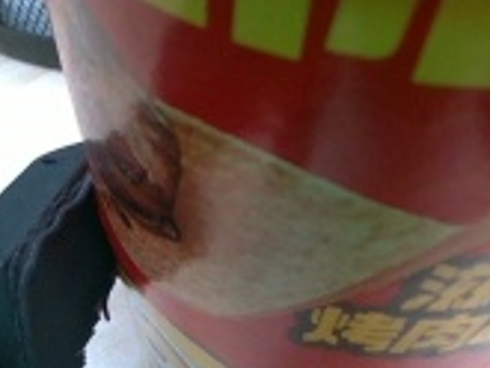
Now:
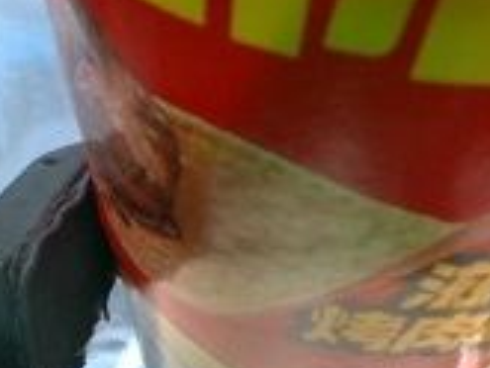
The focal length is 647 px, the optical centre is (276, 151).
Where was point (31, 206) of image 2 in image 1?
on the gripper
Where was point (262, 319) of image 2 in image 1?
moved
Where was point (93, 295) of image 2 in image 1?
on the gripper
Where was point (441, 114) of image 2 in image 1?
on the gripper
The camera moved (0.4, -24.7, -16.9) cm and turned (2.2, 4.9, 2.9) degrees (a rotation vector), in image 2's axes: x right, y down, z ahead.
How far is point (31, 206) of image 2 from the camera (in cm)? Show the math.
Match in image 1: it moves with the camera, so can't triangulate
Depth ≈ 8.0 cm
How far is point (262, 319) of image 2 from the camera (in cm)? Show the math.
Match in image 1: it moved, so can't triangulate
Depth ≈ 6.5 cm
